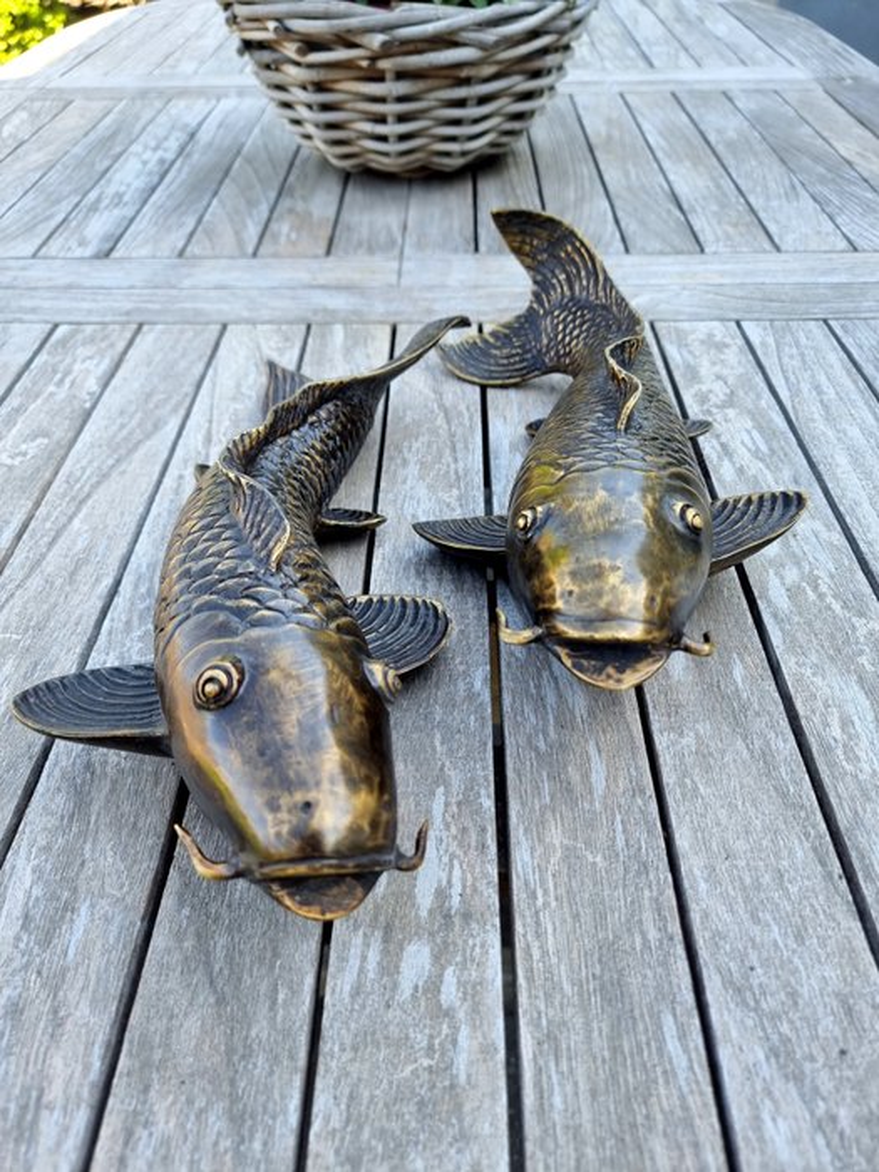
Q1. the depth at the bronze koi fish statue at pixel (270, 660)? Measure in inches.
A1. 24.6 in.

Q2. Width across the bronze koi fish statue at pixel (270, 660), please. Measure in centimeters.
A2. 16.9 cm.

